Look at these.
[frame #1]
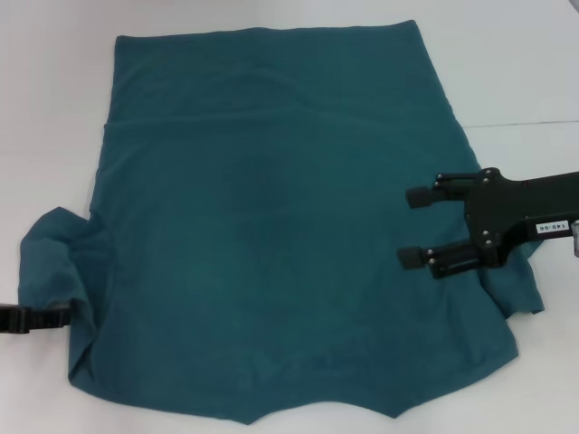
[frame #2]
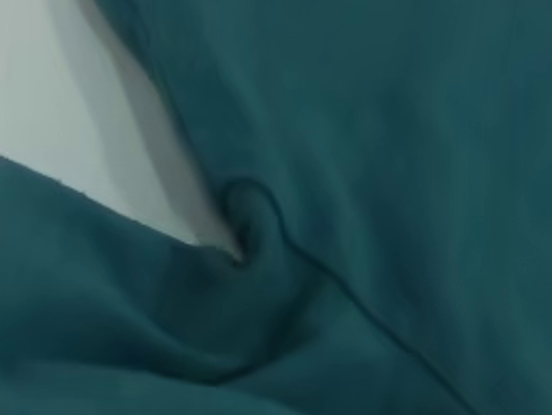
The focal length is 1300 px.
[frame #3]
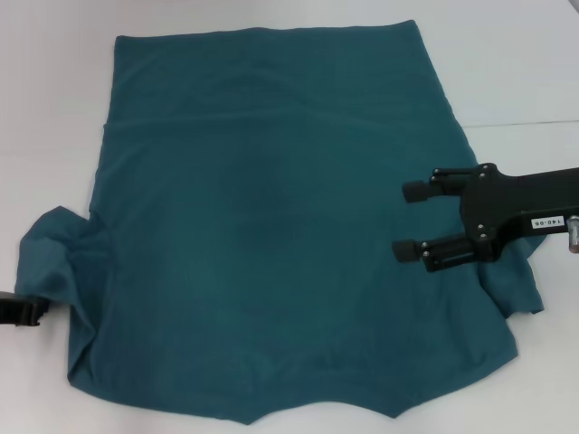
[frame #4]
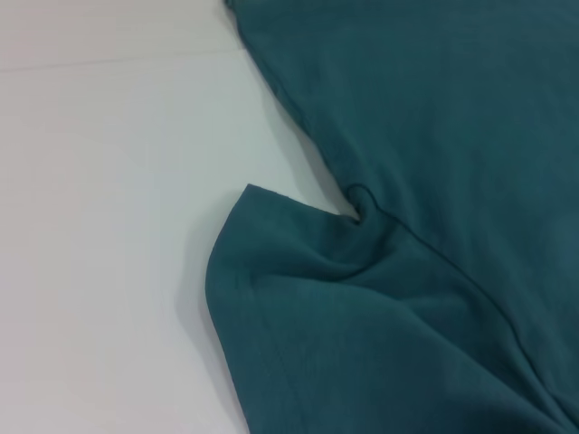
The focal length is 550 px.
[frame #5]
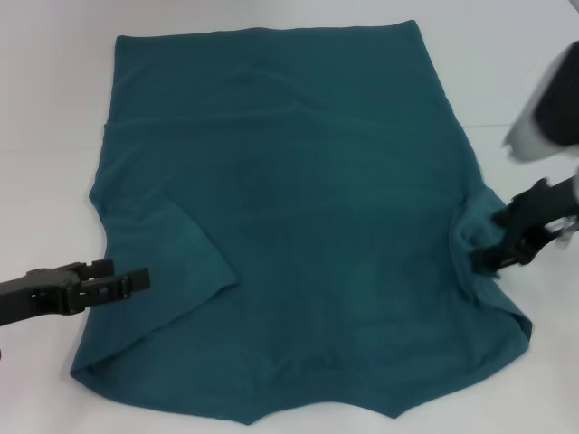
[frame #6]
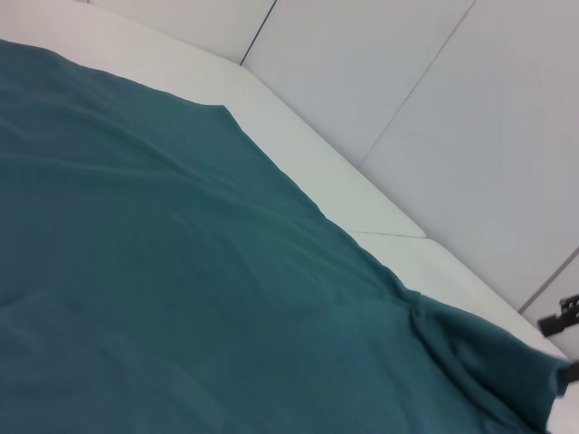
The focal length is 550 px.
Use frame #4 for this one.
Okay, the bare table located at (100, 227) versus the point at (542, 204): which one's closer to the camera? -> bare table located at (100, 227)
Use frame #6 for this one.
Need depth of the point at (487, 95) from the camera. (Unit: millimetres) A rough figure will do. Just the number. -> 871
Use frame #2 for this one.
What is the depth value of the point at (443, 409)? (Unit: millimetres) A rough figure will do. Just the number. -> 264
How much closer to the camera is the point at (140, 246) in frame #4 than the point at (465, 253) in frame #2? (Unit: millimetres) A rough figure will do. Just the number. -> 63
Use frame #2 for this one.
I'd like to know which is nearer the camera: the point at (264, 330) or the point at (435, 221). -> point at (264, 330)
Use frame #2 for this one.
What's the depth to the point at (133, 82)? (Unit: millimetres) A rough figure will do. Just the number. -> 304
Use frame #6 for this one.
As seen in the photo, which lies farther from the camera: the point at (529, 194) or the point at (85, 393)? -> point at (529, 194)
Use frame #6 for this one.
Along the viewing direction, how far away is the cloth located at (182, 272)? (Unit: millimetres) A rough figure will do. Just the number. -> 418
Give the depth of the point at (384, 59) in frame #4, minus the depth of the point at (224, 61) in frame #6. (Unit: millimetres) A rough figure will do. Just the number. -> -794
